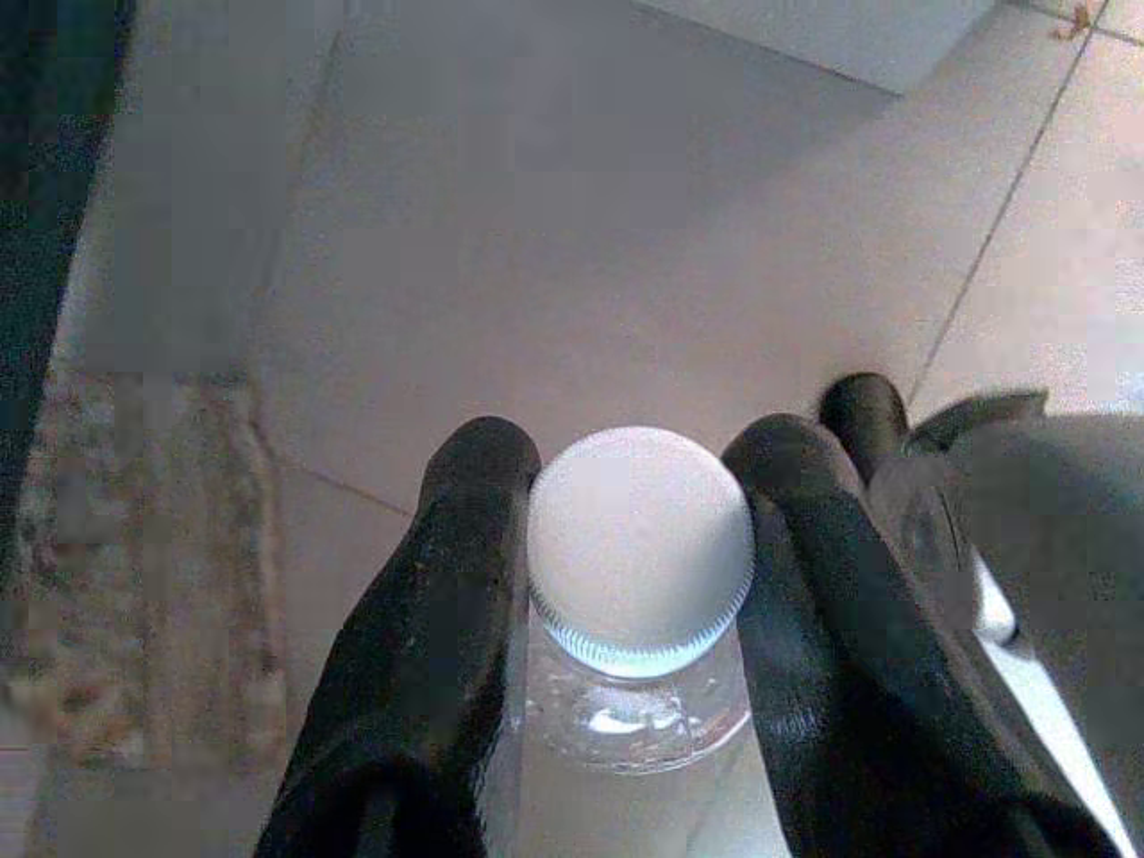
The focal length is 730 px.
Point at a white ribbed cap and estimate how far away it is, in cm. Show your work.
Location: (640, 544)
Edge pixels: (640, 428), (640, 676)
Size in pixels = 676 - 428 = 248 px
Real size: about 2.9 cm
Distance = focal length * real size / size in pixels = 730 * 2.9 / 248 = 8.5 cm
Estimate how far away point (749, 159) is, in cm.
59.4
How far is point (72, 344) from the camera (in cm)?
68.1
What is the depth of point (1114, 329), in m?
0.581
